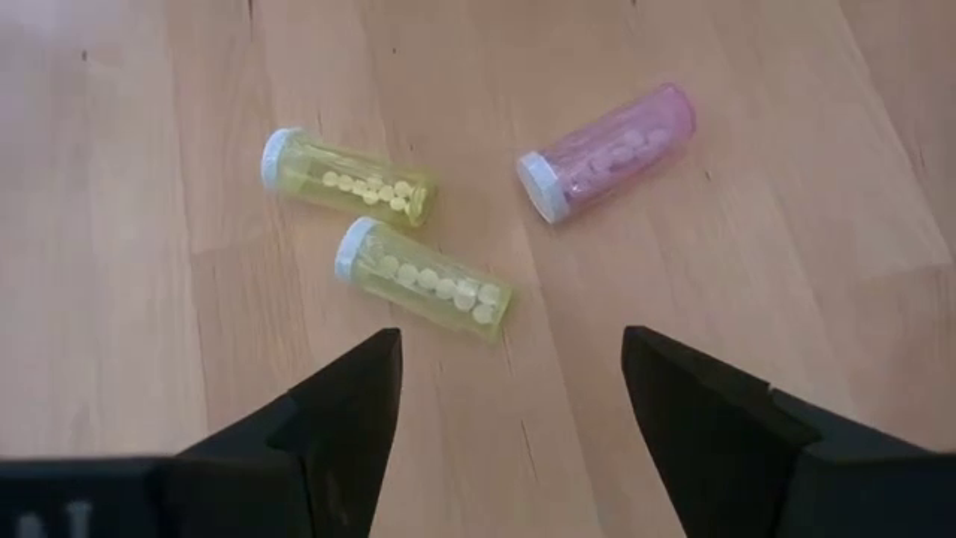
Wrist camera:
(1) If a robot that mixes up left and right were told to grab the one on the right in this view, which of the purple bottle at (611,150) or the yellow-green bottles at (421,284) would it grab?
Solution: the yellow-green bottles
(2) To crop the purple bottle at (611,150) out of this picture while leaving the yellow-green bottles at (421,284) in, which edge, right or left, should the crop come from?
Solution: right
